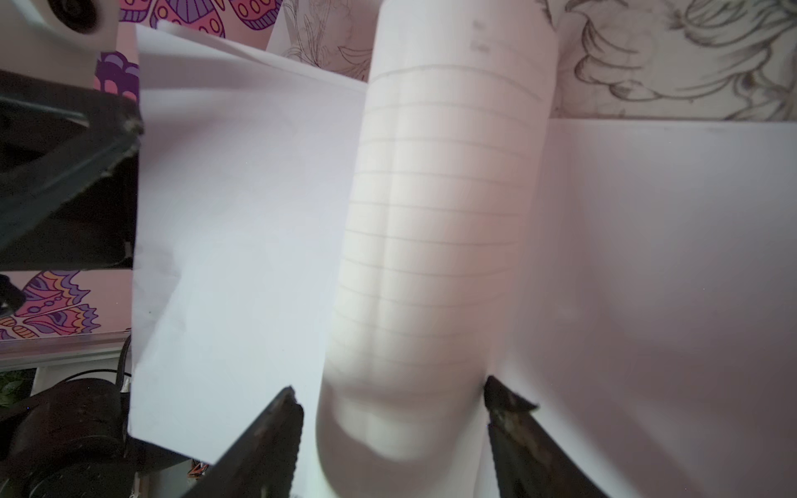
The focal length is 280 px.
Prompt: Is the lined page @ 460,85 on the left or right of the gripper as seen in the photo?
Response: right

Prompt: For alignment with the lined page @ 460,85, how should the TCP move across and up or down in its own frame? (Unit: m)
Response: right by 0.018; up by 0.090

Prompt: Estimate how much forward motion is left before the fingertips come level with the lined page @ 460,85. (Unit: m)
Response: 0.022

